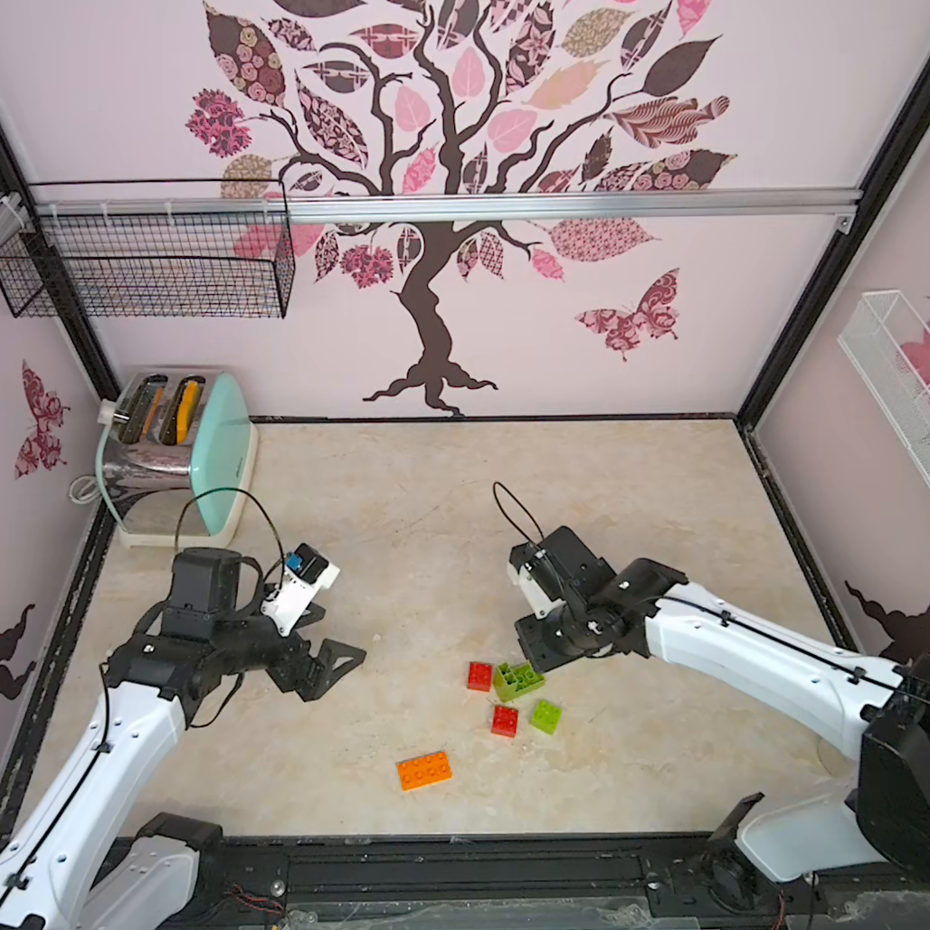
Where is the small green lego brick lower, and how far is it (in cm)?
(547, 716), 86.6 cm
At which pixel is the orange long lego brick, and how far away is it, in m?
(425, 770), 0.830 m
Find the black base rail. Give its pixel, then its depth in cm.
(735, 882), 65.2 cm
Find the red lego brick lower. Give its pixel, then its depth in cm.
(506, 721), 85.9 cm
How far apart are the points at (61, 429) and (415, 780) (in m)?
0.77
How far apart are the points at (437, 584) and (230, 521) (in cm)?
34.6
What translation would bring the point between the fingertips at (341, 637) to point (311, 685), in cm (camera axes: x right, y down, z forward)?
-2.2, 2.8, -9.4
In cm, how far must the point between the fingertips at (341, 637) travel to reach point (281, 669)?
10.2
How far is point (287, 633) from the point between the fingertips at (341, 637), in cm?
10.6
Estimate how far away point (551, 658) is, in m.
0.75
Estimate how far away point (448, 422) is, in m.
1.24
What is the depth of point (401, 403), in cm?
124.6
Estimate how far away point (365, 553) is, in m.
1.06
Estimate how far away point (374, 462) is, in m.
1.18
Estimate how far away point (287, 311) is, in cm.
89.5
